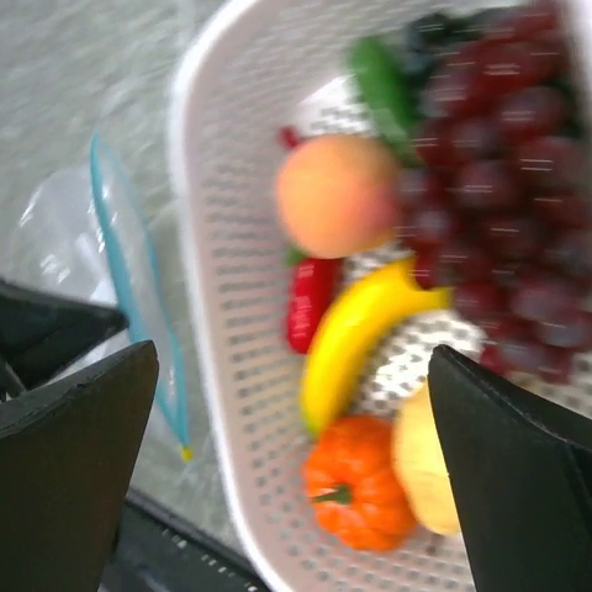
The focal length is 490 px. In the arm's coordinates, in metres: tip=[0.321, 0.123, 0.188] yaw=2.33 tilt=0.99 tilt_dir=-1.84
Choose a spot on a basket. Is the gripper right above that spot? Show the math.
Basket: pixel (263, 70)
Where the gripper would land: (486, 307)
Offset right in the image ≈ -0.125 m
Offset up in the image ≈ 0.147 m
Image right, in the arm's axes = (cos(yaw), sin(yaw)) = (cos(2.33), sin(2.33)) = (-0.688, 0.725)
Image up, in the arm's axes = (-sin(yaw), cos(yaw)) = (-0.725, -0.688)
Move = offset right * image right + offset up * image up = -0.125 * (-0.688, 0.725) + 0.147 * (-0.725, -0.688) = (-0.021, -0.192) m
Goal = tip + move = (0.321, 0.123) + (-0.021, -0.192) = (0.300, -0.069) m
Length of the move = sqrt((-0.021)^2 + (-0.192)^2) = 0.193 m
Lined up (within 0.02 m)? 0.193 >= 0.02, so no
